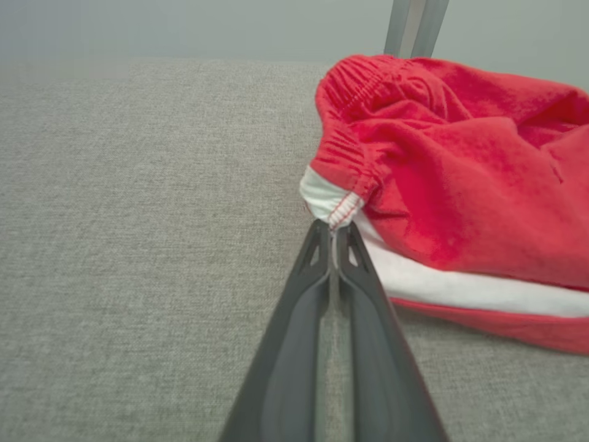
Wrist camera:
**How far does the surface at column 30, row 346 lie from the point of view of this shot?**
From the lens, the surface at column 30, row 346 is about 11.6 cm away.

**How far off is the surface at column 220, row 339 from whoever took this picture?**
The distance between the lens and the surface at column 220, row 339 is 11.6 cm.

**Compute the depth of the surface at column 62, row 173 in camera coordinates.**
From the lens, the surface at column 62, row 173 is about 17.3 cm away.

